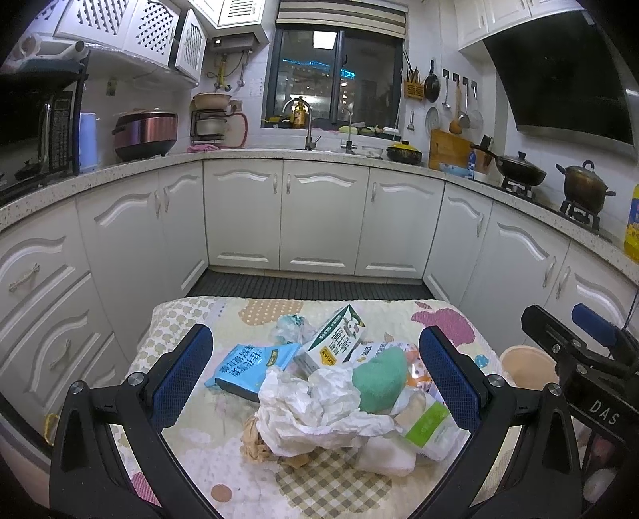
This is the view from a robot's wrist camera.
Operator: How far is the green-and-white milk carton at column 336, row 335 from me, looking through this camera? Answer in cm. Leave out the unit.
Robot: 31.4
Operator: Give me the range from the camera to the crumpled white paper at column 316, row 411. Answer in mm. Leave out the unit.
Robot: 183
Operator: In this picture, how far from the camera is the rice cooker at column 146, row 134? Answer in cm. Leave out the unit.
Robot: 77.1
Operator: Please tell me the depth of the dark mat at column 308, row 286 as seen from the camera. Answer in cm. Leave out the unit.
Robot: 146.3
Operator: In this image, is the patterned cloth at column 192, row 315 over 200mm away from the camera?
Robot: Yes
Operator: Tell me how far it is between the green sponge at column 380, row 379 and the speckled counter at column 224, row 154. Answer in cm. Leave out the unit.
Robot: 129.7
